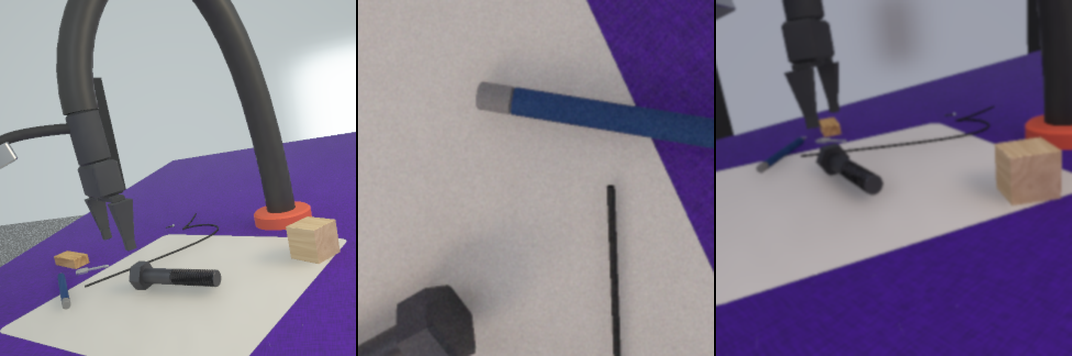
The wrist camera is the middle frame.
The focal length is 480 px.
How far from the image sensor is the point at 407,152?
19.3 centimetres

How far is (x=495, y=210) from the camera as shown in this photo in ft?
0.650

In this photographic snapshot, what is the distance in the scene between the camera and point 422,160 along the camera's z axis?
194 millimetres

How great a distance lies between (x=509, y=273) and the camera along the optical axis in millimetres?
207

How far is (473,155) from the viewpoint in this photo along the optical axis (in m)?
0.191

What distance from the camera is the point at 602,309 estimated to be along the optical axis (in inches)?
8.21

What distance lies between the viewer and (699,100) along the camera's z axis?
6.99 inches

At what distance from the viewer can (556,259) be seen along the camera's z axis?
0.666 ft

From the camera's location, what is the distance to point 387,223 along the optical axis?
204mm
